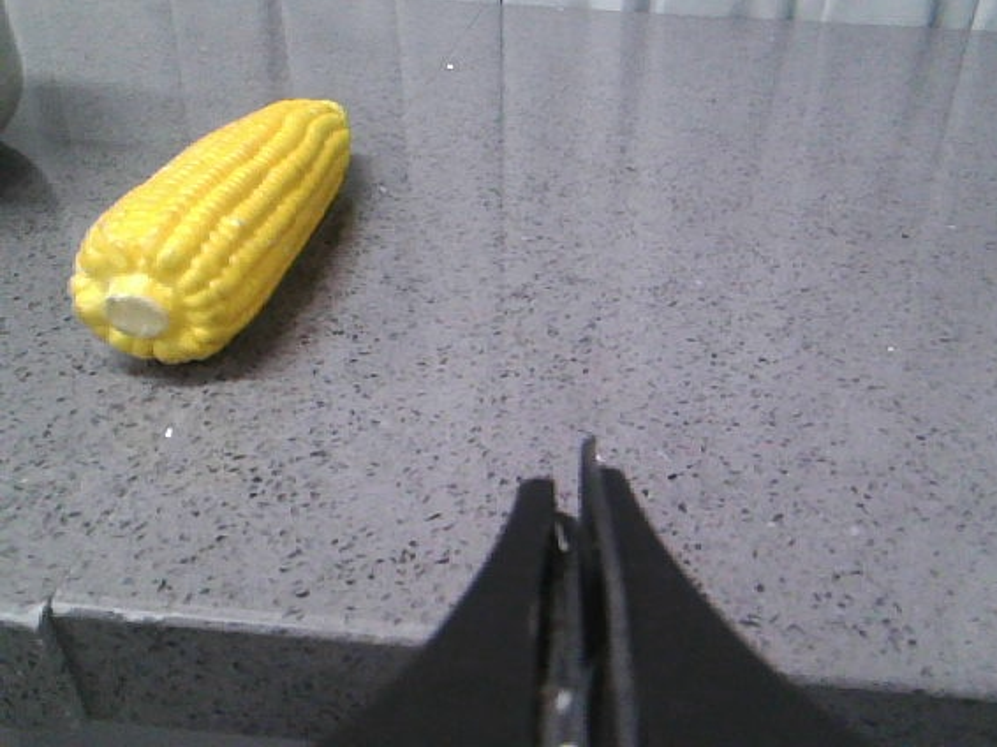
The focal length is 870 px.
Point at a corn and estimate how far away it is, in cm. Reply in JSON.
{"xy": [185, 258], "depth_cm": 24.1}
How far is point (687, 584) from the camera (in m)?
0.085
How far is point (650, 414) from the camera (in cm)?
25.1
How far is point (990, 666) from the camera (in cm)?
18.3
